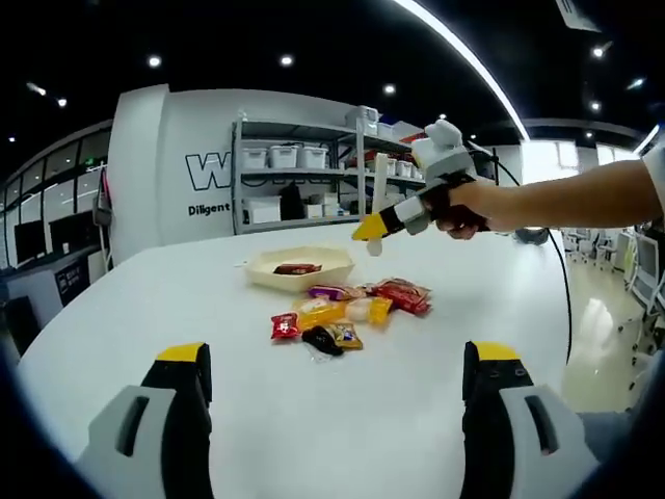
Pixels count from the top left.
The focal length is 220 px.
Operator: Depth reading at pixel column 275, row 382 in cm? Return JSON.
Robot: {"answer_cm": 15.1}
Operator: Relative to pixel column 329, row 364, how far back does pixel column 159, row 252 sit in cm? Return JSON.
Robot: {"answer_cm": 52.0}
Operator: Work out how far pixel column 456, row 235 is from pixel column 275, row 382. I need it in cm. Return JSON.
Robot: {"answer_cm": 26.3}
Operator: Camera-wise, pixel column 183, row 322 or pixel column 167, row 221, which is closer? Return JSON.
Robot: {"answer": "pixel column 183, row 322"}
Operator: What's the camera depth reading for pixel column 456, row 235 in cm? Return JSON.
Robot: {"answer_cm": 25.5}
Operator: How far away from the viewer does pixel column 158, row 326 sit in cm? Return JSON.
Robot: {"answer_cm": 20.4}
